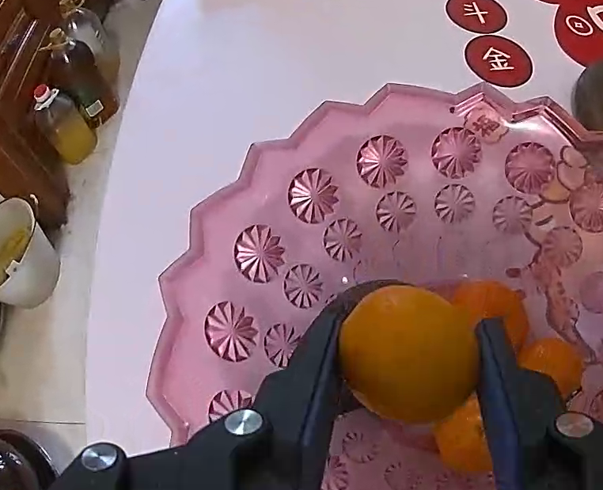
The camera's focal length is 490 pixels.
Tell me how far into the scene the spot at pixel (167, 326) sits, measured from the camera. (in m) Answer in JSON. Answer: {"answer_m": 0.217}
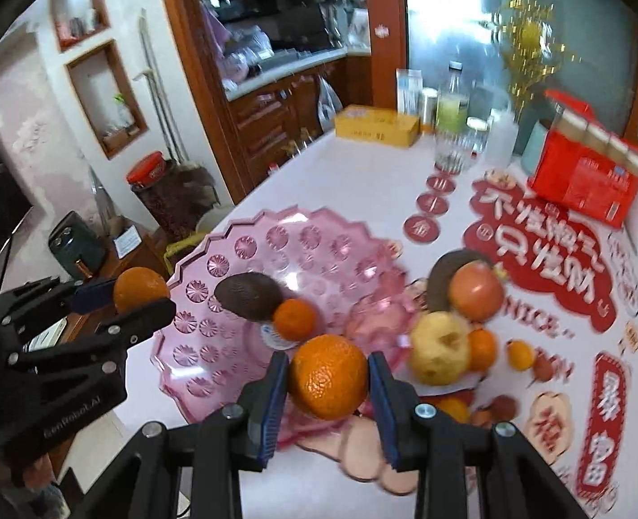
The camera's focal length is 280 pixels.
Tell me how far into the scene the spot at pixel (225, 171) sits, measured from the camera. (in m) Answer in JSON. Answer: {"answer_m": 1.254}
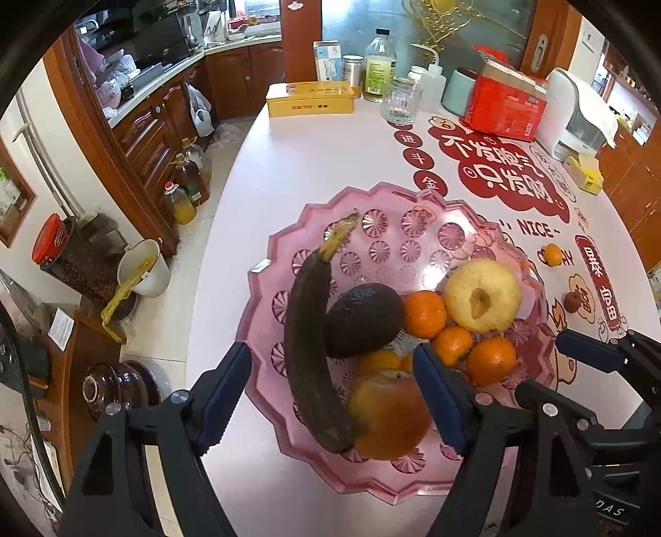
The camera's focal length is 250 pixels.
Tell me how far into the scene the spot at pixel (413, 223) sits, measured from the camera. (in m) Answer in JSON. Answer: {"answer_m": 0.252}
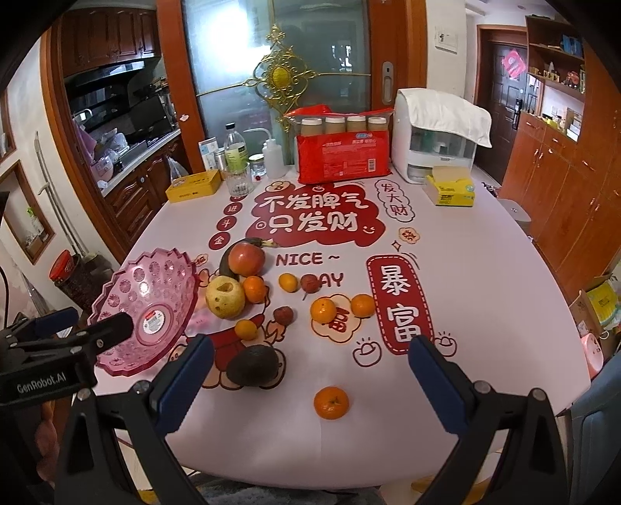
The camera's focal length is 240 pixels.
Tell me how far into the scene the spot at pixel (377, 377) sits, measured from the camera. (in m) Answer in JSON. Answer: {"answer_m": 0.305}
